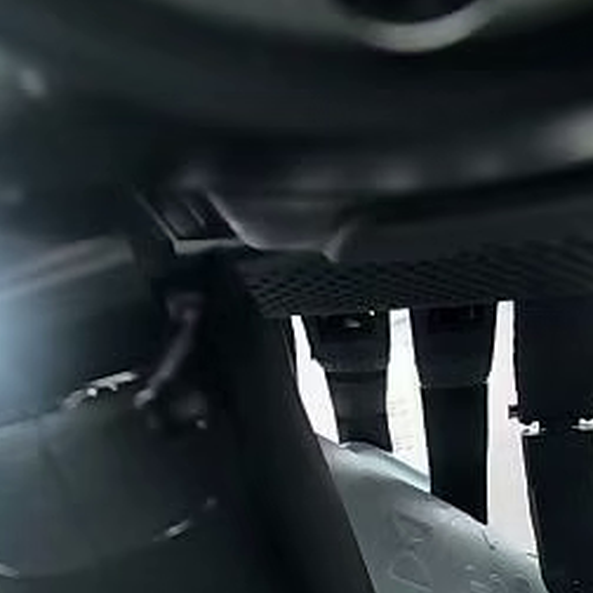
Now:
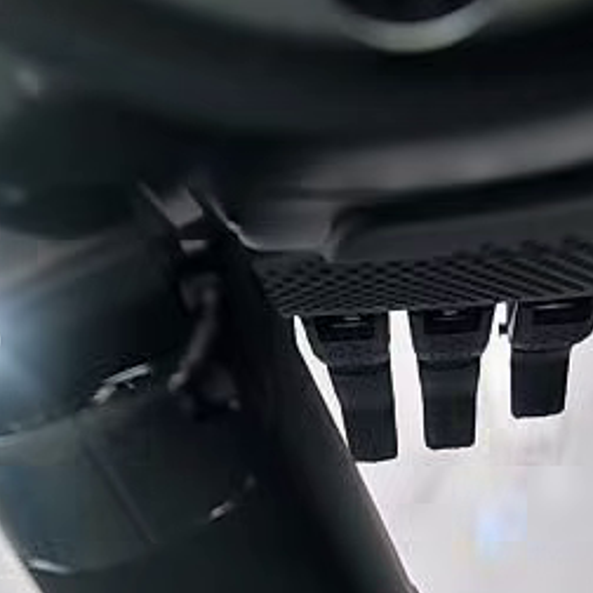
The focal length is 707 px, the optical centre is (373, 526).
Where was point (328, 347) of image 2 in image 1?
on the gripper
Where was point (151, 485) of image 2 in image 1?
on the gripper
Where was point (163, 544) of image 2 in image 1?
on the gripper
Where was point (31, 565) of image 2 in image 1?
on the gripper
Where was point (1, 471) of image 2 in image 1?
on the gripper
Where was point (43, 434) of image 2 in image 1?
on the gripper
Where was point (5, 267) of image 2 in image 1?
on the gripper
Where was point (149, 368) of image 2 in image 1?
on the gripper
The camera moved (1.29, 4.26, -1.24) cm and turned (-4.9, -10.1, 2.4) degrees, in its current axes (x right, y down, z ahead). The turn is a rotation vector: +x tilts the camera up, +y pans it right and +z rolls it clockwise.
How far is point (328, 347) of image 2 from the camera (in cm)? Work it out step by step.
In image 1: it moves with the camera, so can't triangulate
Depth by eye ≈ 12.7 cm
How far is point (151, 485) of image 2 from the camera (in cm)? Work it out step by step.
In image 1: it moves with the camera, so can't triangulate
Depth by eye ≈ 5.8 cm
